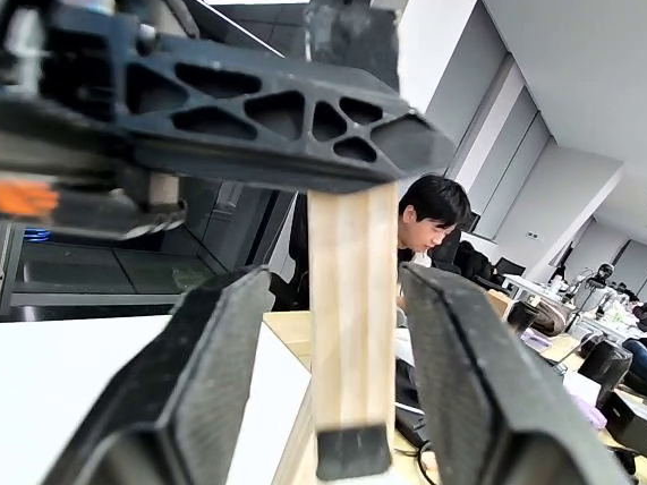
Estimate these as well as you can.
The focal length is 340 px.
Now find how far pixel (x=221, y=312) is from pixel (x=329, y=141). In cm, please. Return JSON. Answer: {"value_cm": 4.7}
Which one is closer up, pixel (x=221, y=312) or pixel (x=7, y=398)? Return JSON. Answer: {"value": "pixel (x=221, y=312)"}
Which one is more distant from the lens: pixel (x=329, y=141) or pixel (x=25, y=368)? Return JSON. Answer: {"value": "pixel (x=25, y=368)"}
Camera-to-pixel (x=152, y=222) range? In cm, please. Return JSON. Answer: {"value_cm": 9.6}
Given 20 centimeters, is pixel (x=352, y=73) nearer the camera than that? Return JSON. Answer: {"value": true}
